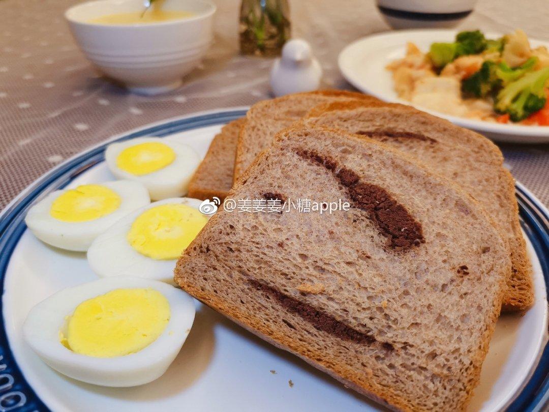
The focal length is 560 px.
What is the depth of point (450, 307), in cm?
17.8
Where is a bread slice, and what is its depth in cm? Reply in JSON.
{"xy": [449, 164], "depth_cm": 21.7}
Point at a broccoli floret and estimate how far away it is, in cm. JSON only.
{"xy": [457, 48], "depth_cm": 32.8}
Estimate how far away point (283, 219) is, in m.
0.19
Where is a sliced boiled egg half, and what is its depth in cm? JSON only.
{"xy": [112, 330], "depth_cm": 17.3}
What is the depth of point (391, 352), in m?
0.17
